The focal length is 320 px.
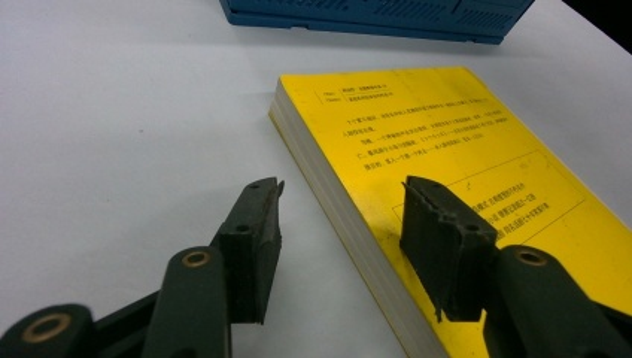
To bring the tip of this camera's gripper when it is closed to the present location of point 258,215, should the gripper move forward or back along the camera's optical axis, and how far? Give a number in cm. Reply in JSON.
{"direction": "back", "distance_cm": 3.7}

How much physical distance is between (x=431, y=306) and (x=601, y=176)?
0.679 feet

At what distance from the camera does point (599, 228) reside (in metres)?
0.15

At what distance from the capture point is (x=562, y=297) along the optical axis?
0.169ft

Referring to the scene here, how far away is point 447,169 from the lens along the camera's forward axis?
138mm

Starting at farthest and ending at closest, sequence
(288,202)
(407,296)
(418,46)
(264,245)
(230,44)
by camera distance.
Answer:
(418,46) → (230,44) → (288,202) → (407,296) → (264,245)

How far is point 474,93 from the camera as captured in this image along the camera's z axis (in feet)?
0.61

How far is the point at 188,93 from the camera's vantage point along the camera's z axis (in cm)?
14.4

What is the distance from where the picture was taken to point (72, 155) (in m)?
0.11

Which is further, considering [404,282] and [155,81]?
[155,81]

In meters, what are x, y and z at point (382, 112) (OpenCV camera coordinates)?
(0.030, -0.030, 0.144)

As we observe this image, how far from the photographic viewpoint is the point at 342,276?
117mm

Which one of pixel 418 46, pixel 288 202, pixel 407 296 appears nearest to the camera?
pixel 407 296

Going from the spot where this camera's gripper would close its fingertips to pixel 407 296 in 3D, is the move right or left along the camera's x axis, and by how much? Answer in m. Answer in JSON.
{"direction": "right", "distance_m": 0.018}

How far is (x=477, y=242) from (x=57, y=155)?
0.13 metres

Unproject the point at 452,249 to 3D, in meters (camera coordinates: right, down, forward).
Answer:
(0.029, 0.015, 0.067)

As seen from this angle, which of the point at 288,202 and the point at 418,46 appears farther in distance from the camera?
the point at 418,46

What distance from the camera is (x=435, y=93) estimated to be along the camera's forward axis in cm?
17.1

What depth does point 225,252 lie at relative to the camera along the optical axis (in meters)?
0.07

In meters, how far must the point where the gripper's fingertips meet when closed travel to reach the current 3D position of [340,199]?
0.005

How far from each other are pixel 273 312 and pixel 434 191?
62mm

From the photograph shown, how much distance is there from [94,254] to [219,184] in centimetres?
4.5

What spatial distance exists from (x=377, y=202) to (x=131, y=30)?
0.471 feet

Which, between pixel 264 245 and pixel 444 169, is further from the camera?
pixel 444 169

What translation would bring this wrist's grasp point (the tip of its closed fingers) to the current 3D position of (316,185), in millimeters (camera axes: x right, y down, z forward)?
(-10, -4, 17)

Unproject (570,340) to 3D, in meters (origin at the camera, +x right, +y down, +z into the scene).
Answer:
(0.035, 0.022, 0.044)

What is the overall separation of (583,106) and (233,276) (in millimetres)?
335
